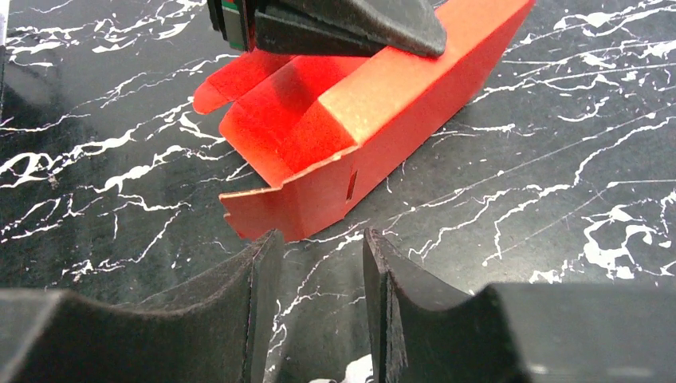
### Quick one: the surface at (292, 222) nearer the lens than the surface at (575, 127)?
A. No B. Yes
B.

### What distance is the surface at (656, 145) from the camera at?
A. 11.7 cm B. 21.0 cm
B.

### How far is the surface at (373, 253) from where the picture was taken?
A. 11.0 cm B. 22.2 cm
A.

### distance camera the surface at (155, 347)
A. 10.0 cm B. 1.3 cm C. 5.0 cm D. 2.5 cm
C.

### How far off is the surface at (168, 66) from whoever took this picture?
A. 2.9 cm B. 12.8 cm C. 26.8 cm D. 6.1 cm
C.

